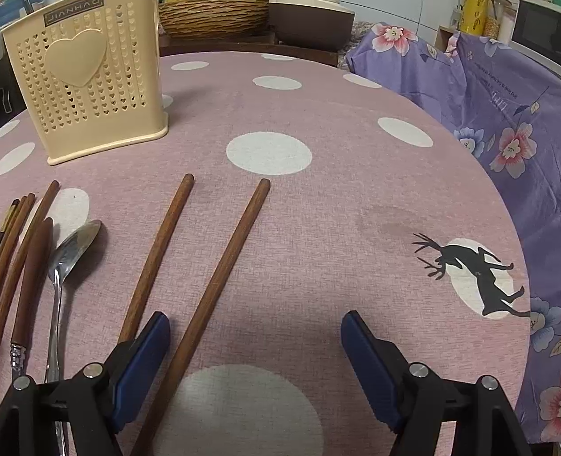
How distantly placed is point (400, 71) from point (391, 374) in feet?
2.47

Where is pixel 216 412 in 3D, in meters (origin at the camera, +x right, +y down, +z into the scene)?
(-0.025, 0.076, 0.092)

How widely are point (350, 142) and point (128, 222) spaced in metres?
0.21

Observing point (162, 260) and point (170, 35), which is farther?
point (170, 35)

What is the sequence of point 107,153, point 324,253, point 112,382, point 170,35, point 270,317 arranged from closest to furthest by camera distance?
point 112,382 → point 270,317 → point 324,253 → point 107,153 → point 170,35

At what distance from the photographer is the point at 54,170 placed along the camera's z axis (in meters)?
0.19

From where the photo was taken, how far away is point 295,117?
0.28 m

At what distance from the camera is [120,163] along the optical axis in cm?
20.1

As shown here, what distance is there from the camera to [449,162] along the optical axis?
10.20 inches

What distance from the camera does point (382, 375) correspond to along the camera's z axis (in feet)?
0.24

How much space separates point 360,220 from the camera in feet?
0.58

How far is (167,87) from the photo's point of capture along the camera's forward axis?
339mm

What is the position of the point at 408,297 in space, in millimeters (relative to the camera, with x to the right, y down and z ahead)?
(73, 38, 140)

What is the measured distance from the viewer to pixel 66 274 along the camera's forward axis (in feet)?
0.36

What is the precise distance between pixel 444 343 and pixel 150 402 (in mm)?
150

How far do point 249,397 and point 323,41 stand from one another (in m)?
0.77

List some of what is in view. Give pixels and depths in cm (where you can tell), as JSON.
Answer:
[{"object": "purple floral cloth", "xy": [522, 111]}, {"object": "cream perforated utensil holder", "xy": [90, 89], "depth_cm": 16.9}, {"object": "woven basket", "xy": [214, 15], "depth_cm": 59.4}, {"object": "brown cooker", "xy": [308, 13], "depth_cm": 53.1}]

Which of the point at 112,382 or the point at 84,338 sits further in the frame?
the point at 84,338
